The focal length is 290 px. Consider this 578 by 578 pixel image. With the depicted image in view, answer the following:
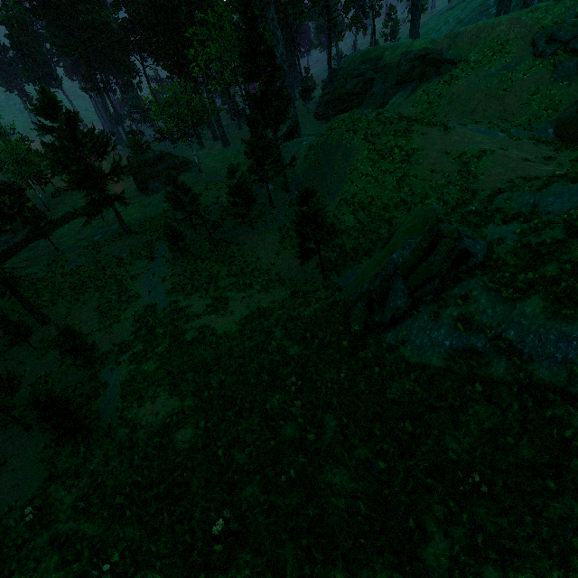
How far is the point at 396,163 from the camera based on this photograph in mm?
23672

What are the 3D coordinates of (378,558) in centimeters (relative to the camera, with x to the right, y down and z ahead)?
(211, 632, 678)

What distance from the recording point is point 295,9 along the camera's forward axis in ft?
179

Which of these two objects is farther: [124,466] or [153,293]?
[153,293]

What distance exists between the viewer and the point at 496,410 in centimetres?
816

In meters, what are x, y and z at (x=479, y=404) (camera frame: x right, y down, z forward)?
(5.60, 3.39, 8.51)

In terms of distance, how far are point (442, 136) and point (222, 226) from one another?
20.6 meters

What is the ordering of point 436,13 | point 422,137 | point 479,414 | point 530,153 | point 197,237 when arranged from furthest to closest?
1. point 436,13
2. point 197,237
3. point 422,137
4. point 530,153
5. point 479,414

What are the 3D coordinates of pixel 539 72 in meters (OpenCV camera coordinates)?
(20.92, -18.06, 24.12)

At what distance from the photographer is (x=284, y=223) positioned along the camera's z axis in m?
27.5

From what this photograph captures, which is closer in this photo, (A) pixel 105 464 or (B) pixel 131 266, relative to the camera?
(A) pixel 105 464

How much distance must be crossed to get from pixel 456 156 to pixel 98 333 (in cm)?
2987

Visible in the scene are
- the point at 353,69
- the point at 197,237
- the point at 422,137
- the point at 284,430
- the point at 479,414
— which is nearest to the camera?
the point at 479,414

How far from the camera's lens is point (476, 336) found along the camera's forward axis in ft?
31.2

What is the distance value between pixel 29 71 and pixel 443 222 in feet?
304

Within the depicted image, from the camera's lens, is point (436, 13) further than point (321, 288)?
Yes

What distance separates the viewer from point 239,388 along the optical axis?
505 inches

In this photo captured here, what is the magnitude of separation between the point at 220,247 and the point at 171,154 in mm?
26230

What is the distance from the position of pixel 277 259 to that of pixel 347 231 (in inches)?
234

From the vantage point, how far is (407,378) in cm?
1001

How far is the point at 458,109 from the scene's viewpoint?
26.9m

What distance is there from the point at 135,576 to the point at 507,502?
32.0 ft

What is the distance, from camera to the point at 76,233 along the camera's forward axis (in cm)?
3603
